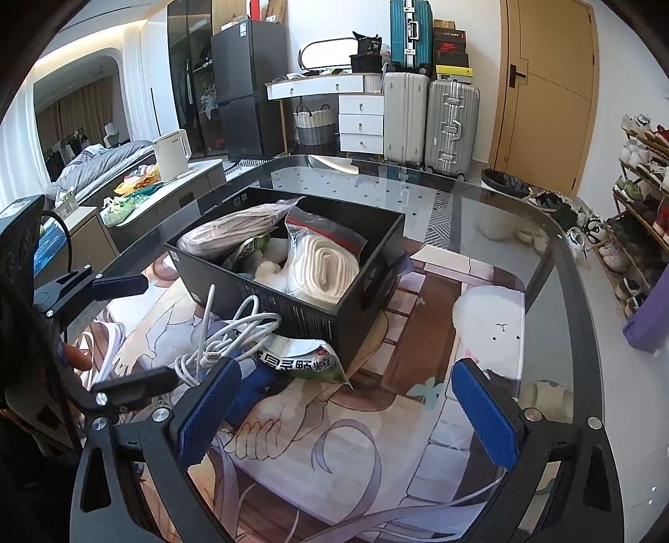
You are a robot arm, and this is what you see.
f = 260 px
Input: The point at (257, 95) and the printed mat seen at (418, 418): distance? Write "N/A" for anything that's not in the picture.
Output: 2361mm.
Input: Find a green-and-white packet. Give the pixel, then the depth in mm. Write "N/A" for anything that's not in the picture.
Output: (301, 355), 129mm
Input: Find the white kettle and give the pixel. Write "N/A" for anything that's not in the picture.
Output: (172, 153)
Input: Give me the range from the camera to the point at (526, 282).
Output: 248mm.
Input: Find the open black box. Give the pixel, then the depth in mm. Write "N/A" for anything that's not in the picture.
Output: (356, 309), 149mm
